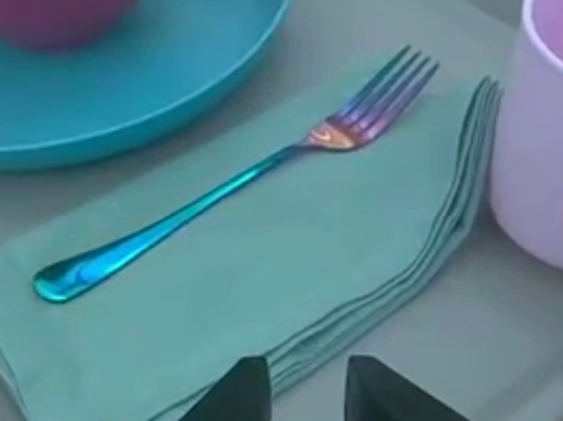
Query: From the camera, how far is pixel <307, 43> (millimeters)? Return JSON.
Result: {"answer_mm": 385}
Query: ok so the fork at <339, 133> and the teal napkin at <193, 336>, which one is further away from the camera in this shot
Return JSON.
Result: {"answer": "fork"}
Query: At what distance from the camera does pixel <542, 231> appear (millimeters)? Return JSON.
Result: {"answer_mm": 264}
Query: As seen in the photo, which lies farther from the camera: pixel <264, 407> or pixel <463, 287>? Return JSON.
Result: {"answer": "pixel <463, 287>"}
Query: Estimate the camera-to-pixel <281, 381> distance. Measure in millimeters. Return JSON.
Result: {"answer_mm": 247}
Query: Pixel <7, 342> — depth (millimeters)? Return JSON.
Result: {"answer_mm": 254}
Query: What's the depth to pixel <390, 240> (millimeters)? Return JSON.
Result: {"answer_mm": 291}
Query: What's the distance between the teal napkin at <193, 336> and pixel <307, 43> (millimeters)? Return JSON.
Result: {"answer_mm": 191}
